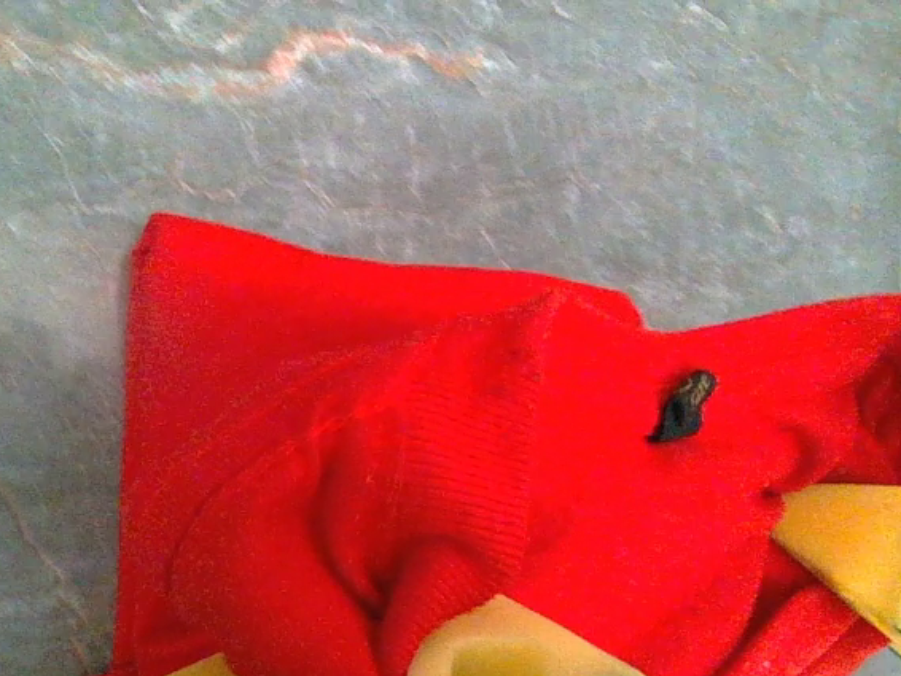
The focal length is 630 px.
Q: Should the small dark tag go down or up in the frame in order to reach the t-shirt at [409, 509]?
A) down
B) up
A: A
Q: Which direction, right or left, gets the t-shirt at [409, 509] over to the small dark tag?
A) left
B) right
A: B
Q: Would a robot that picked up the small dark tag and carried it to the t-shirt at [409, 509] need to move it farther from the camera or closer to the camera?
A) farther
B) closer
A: B
